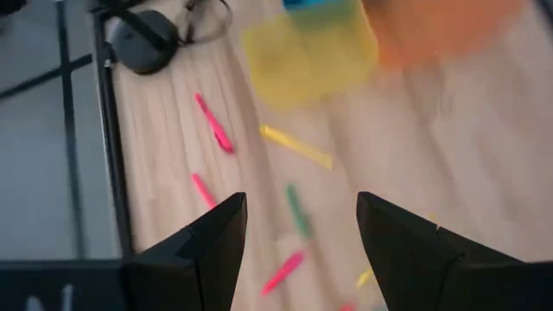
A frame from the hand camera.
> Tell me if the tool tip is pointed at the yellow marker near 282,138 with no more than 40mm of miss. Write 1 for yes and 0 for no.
0
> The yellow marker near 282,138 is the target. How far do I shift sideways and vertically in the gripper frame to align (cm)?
0.5cm to the left; 7.0cm down
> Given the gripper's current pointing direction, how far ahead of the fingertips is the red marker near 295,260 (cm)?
24.8cm
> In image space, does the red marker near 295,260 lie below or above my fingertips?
below
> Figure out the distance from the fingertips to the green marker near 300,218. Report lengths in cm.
33.2cm
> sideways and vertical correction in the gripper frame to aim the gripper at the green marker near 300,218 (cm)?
2.2cm to the right; 18.1cm down
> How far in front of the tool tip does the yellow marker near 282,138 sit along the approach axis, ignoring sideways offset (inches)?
13.5in
